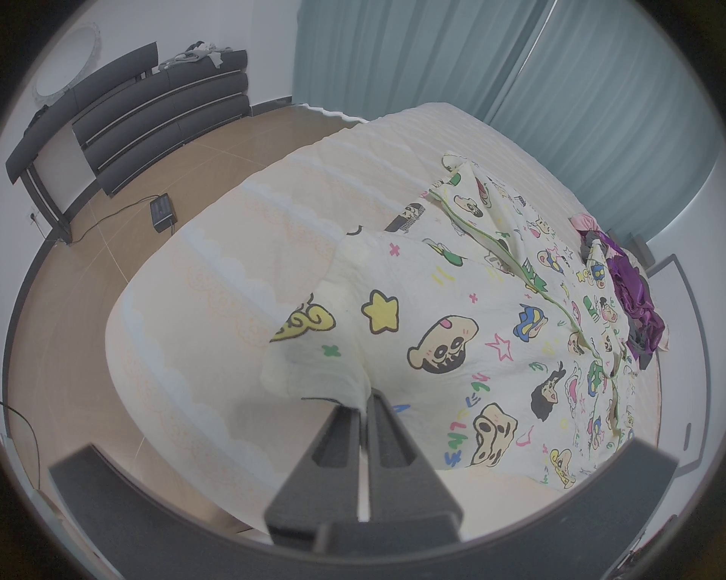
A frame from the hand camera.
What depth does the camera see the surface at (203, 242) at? The surface at (203, 242) sits about 12.7 cm away.
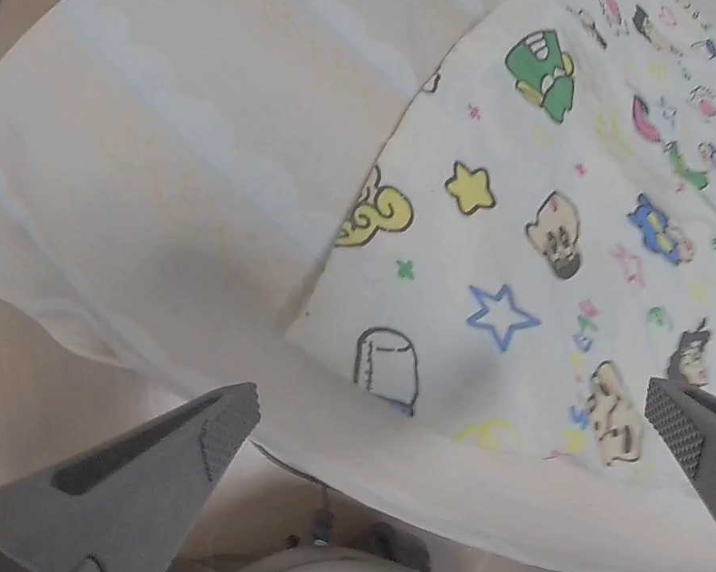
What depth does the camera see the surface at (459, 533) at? The surface at (459, 533) sits about 17.0 cm away.
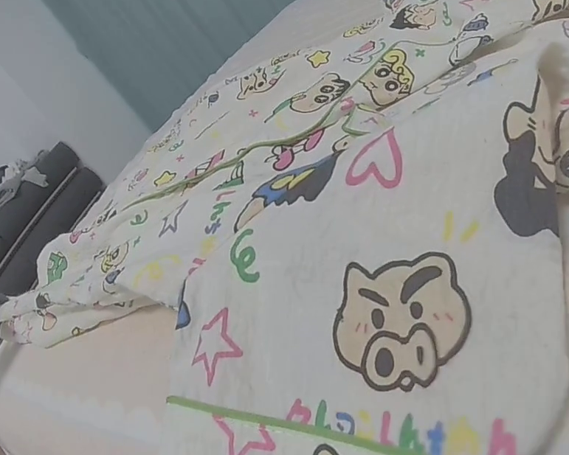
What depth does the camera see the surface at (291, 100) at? The surface at (291, 100) sits about 36.5 cm away.
